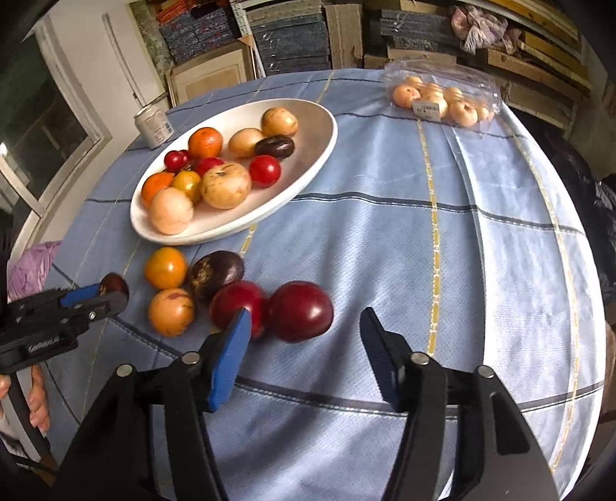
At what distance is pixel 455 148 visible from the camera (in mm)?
217

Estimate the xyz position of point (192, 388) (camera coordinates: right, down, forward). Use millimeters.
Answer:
(-35, 42, 59)

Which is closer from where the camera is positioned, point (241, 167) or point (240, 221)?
point (240, 221)

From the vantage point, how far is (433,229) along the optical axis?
0.172 m

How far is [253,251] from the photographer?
0.195m

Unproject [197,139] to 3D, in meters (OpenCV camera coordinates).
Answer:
(-0.131, -0.140, 0.245)

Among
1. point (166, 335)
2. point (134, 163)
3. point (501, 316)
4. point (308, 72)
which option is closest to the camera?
point (501, 316)

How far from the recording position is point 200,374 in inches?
2.67

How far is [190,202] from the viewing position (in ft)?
0.648

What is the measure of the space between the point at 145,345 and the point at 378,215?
0.778 ft

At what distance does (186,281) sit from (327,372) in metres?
0.140

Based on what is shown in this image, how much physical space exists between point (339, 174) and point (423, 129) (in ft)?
0.475

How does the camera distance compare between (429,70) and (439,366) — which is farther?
(429,70)

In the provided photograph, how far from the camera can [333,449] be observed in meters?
0.107

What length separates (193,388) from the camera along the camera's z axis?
0.200 ft

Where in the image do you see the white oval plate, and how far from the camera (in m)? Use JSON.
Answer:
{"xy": [308, 127], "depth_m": 0.253}

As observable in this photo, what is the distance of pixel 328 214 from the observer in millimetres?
199

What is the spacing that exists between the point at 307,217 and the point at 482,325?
0.164 m
